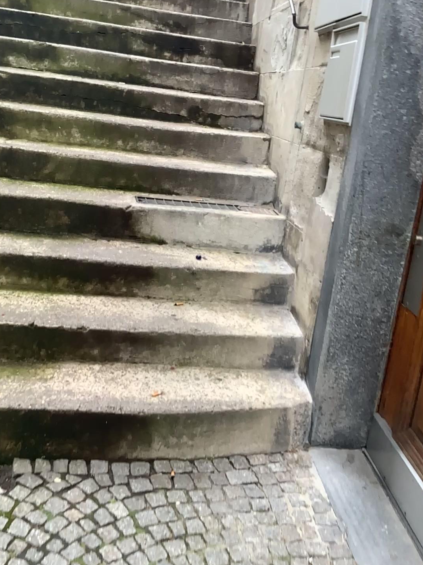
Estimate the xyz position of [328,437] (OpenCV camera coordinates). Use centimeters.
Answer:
(43, 57, 232)

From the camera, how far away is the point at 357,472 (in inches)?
85.5

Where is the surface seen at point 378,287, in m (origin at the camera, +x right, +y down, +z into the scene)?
(0.57, 0.02, 2.17)

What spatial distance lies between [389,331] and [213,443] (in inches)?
28.8

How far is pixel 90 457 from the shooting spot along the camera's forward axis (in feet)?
6.70

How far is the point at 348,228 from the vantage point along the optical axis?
213 centimetres

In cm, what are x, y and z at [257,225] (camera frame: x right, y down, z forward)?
(21, -26, 289)

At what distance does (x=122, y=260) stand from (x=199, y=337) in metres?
0.47

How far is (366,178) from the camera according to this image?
2.08 metres

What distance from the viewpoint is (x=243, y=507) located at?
1.93 meters

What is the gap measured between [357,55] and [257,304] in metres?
1.06

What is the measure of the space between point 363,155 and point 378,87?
216 mm

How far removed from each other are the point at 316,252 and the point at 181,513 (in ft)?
4.08

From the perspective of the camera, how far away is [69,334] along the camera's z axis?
230cm

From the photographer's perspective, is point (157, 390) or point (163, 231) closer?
point (157, 390)

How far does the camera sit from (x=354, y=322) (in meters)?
2.19

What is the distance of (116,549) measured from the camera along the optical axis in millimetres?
1704

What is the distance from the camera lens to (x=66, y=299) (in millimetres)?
2384

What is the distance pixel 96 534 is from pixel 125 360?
69 centimetres
